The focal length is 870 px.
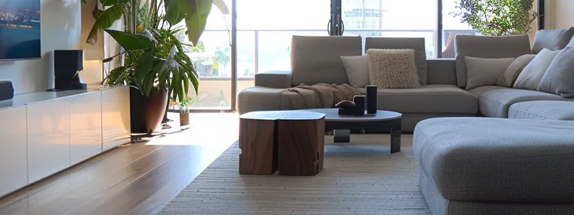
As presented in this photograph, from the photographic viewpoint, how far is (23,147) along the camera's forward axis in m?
4.01

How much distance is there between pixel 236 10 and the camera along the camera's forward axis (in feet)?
29.2

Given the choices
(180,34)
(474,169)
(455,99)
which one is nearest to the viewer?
(474,169)

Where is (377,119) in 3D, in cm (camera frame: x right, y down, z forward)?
(53, 7, 505)

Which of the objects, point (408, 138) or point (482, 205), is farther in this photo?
point (408, 138)

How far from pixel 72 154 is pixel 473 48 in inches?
144

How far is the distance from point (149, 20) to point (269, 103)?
1.20 m

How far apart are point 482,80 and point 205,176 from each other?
323 cm

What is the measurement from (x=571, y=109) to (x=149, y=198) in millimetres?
2195

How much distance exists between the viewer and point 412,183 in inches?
159

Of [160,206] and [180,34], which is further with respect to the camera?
[180,34]

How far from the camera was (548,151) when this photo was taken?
2.62 meters

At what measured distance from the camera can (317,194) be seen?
3778mm

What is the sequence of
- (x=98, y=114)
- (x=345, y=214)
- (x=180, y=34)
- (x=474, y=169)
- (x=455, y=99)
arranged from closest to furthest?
1. (x=474, y=169)
2. (x=345, y=214)
3. (x=98, y=114)
4. (x=455, y=99)
5. (x=180, y=34)

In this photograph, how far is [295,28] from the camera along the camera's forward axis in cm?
904

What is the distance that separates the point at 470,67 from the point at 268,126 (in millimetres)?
2992

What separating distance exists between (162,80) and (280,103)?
87 cm

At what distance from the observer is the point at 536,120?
365 centimetres

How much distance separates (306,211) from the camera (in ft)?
11.1

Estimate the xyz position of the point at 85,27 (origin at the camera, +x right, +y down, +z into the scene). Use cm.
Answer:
(-140, -56, 623)

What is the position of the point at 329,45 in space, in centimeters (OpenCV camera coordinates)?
(35, -50, 714)

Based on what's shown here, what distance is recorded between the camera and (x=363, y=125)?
16.7ft

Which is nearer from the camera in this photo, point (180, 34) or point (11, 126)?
point (11, 126)
